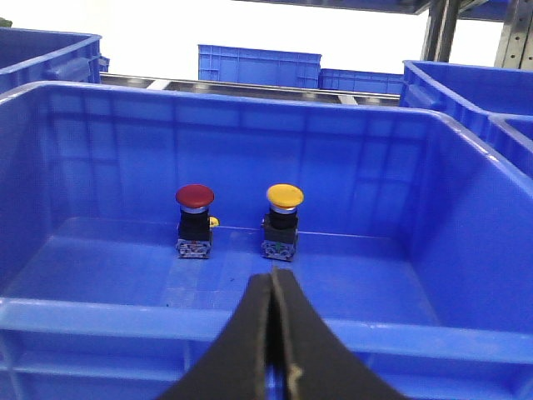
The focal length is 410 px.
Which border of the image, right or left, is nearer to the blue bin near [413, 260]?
Right.
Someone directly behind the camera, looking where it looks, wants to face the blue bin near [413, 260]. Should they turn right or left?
Right.
